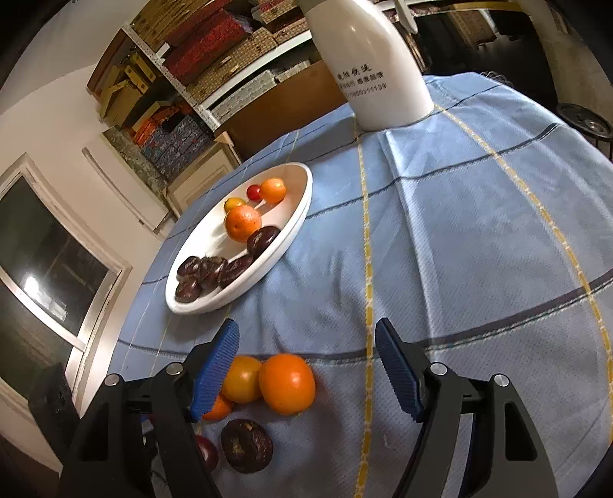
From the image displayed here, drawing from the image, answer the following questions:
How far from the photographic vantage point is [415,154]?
23.8 centimetres

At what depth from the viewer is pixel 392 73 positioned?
237 millimetres

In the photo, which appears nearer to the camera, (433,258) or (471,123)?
(433,258)

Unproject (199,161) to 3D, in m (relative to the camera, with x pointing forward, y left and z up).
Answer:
(1.186, 0.633, 0.580)

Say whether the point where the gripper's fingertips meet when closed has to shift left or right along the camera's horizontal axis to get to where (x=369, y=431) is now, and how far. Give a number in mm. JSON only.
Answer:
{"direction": "right", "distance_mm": 33}

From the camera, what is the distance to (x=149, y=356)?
11.54 inches

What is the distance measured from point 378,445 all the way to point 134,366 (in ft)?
1.350

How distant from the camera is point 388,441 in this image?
0.312 feet

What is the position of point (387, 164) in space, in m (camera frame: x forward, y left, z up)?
(0.252, -0.093, 0.114)

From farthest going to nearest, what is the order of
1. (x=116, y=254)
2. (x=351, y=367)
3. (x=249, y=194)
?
(x=116, y=254) → (x=249, y=194) → (x=351, y=367)

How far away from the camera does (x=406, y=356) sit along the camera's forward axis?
0.081 m

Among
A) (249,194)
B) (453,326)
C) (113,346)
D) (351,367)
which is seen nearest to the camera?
(453,326)

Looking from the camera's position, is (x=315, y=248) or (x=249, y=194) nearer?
(x=315, y=248)

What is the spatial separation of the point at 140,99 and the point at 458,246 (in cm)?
175.7

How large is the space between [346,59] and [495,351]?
374 millimetres

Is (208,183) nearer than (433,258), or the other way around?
(433,258)

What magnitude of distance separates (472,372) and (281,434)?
0.127m

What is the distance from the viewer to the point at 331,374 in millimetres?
142

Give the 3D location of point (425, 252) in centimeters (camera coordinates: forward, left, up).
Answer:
(15.9, -8.6, 0.6)

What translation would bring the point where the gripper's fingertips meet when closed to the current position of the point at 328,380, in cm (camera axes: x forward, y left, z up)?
(1.1, -1.2, -4.1)

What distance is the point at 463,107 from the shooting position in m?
0.241

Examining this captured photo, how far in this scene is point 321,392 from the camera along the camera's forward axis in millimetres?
136

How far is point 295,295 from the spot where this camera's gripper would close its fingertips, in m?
0.078

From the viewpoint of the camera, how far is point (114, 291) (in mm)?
1037

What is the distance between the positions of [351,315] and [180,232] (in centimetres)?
58.4

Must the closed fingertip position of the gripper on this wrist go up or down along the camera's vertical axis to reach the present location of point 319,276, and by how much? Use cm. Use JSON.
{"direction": "up", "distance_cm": 2.3}

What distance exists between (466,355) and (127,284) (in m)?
1.523
